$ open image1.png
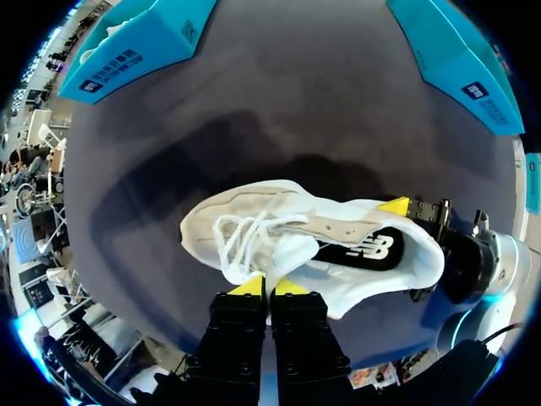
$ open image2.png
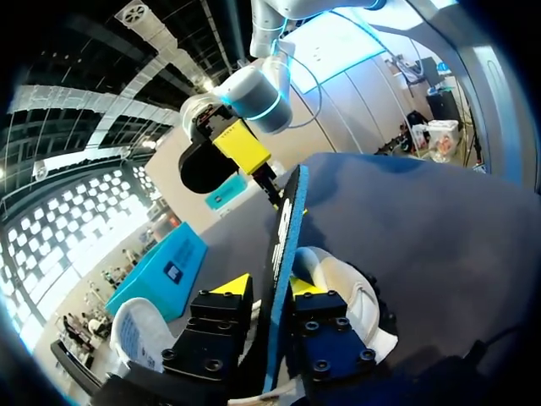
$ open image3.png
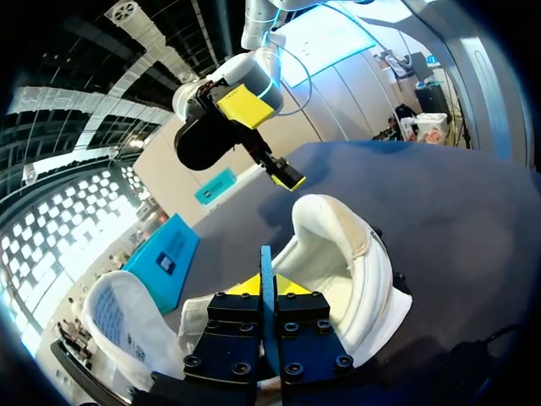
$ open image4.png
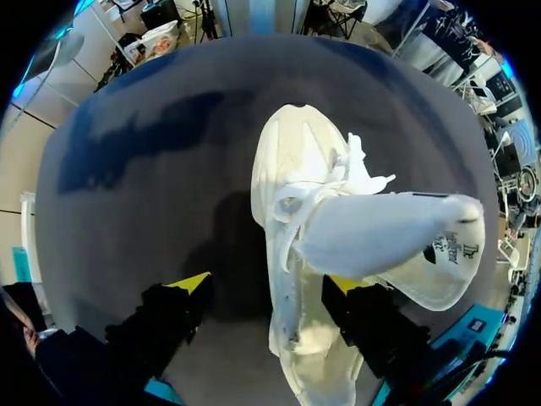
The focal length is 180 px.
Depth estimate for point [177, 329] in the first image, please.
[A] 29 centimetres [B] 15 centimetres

[A] 29 centimetres

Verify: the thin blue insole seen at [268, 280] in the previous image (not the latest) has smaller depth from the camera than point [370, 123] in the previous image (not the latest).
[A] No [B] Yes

[B] Yes

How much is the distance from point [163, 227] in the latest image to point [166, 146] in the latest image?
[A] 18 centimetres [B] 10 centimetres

[B] 10 centimetres

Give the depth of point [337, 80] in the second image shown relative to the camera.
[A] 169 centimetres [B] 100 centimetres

[A] 169 centimetres

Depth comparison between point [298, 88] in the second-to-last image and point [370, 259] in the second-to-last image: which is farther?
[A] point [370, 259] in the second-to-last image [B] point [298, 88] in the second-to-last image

[B] point [298, 88] in the second-to-last image

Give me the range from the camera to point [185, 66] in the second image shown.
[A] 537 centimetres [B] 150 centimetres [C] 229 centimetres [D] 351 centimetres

[D] 351 centimetres

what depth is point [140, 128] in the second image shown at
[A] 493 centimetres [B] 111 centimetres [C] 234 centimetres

[A] 493 centimetres

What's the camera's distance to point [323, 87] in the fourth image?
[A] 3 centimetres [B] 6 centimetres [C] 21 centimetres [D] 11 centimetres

[C] 21 centimetres

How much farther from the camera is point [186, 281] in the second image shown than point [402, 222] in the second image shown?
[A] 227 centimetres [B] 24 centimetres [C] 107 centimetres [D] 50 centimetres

[B] 24 centimetres

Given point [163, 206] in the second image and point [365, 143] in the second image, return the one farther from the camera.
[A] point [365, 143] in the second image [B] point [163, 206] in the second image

[B] point [163, 206] in the second image

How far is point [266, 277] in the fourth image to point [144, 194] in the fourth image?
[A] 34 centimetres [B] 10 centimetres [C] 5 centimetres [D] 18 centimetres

[D] 18 centimetres

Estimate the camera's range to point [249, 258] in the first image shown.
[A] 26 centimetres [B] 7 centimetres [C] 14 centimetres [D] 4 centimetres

[C] 14 centimetres

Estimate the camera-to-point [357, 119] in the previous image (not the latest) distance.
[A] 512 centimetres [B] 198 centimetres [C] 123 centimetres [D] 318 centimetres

[B] 198 centimetres

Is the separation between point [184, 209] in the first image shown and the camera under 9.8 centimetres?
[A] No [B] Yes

[A] No

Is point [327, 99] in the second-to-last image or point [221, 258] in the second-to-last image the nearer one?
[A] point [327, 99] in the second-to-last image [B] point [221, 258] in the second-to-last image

[B] point [221, 258] in the second-to-last image

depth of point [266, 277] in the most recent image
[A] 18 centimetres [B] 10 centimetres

[A] 18 centimetres

